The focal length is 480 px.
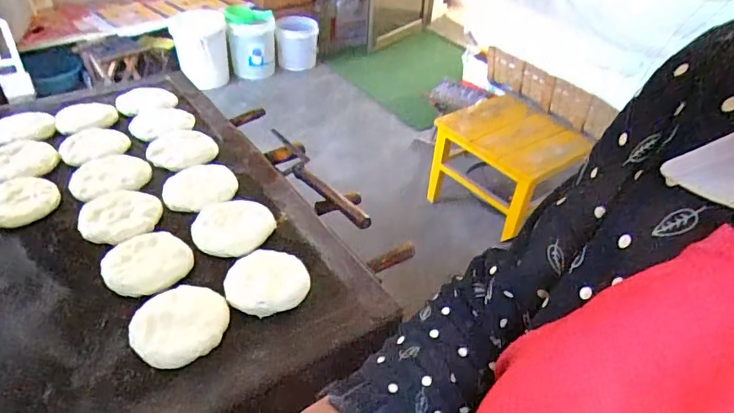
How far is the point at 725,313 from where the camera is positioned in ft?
0.547

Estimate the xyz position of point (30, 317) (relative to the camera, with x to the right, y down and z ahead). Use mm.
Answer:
(-446, 147, 637)

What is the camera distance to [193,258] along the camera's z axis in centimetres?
71.5

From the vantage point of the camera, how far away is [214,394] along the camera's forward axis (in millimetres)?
572

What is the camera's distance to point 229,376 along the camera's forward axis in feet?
1.931

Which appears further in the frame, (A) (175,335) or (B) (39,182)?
(B) (39,182)

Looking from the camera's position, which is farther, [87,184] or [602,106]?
[602,106]

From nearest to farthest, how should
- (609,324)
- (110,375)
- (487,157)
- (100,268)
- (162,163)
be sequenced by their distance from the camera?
(609,324)
(110,375)
(100,268)
(162,163)
(487,157)

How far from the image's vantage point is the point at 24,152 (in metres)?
0.917

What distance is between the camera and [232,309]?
65.6 centimetres

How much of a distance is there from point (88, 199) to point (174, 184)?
140 mm

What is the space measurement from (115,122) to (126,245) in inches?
18.01

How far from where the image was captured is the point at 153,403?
21.86 inches

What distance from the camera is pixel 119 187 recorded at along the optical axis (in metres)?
0.847

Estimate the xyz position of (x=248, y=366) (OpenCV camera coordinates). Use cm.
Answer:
(-14.8, 20.0, 60.1)

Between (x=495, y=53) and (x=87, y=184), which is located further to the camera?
(x=495, y=53)

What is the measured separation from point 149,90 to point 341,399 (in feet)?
3.454

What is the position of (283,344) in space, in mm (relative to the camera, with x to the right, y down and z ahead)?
(-108, 180, 626)

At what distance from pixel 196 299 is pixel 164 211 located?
0.224 m

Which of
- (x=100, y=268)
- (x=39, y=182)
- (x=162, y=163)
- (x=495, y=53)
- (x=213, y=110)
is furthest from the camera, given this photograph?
(x=495, y=53)

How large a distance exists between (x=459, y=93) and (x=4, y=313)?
7.625ft

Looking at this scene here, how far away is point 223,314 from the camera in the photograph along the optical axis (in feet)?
2.107

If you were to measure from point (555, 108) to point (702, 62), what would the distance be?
6.460 ft
